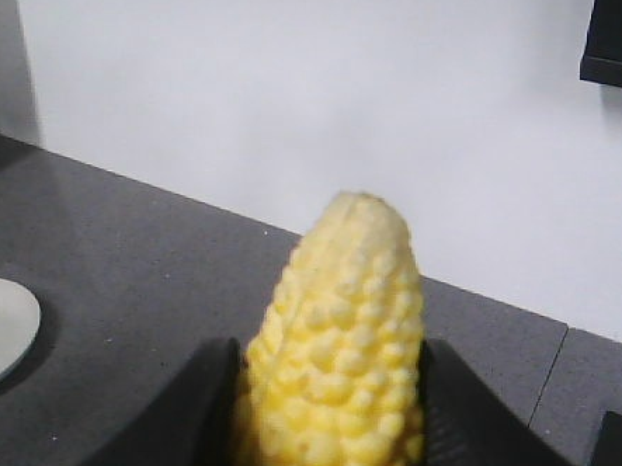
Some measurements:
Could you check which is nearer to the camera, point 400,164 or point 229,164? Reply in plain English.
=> Of point 400,164 and point 229,164, nearest the camera position is point 400,164.
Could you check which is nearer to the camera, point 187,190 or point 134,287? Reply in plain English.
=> Of point 187,190 and point 134,287, nearest the camera position is point 134,287.
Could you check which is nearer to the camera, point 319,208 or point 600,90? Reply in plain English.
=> Of point 319,208 and point 600,90, nearest the camera position is point 600,90.
